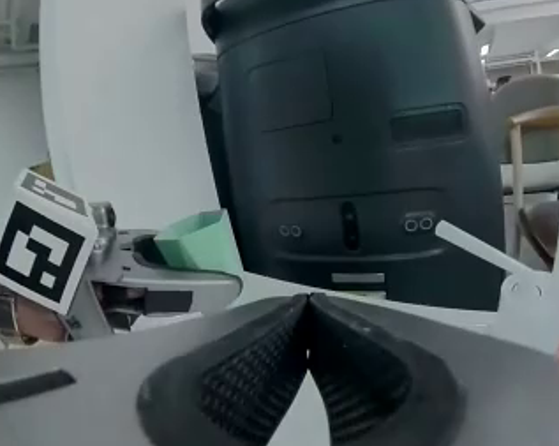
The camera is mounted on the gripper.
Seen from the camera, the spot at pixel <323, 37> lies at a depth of 14 inches.
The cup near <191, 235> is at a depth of 9 inches.
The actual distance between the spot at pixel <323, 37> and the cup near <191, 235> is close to 14 inches.
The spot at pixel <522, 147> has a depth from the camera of 23 inches.
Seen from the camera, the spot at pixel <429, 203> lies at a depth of 15 inches.
